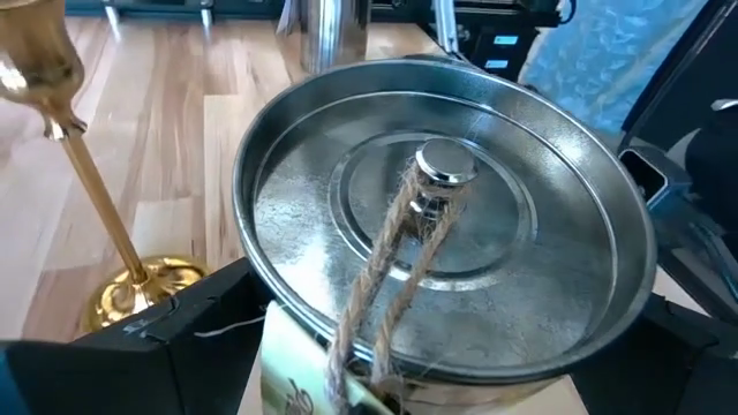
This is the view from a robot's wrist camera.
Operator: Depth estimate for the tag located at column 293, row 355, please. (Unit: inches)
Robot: 2.8
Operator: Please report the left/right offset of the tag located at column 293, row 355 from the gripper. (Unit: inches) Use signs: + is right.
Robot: -1.0
